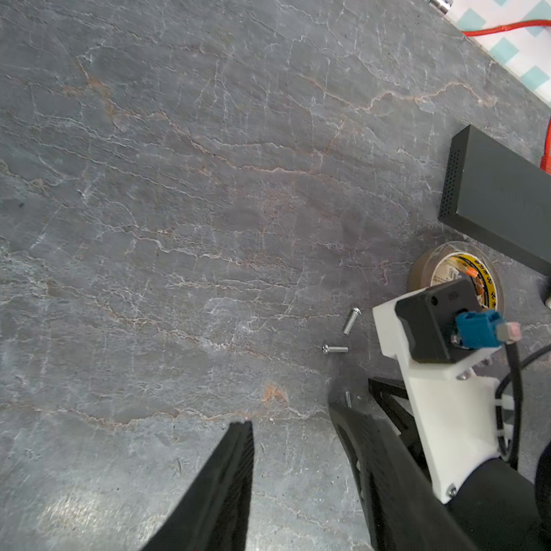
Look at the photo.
Depth-wise, along the approach, the black box at pixel 506,203 lies in front of the fingers by 9.9 inches.
Straight-line range from the fingertips to the tape roll at pixel 454,259: 10.1 inches.
Compared with the jaws, the black box at pixel 506,203 is off to the right.
